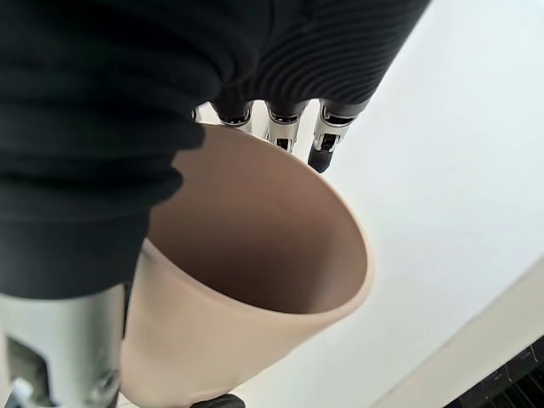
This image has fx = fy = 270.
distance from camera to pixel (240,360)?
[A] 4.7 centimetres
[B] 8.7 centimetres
B
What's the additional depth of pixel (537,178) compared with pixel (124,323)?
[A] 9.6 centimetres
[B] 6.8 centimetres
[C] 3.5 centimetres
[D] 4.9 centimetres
D
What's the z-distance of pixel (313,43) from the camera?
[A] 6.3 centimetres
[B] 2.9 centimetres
A
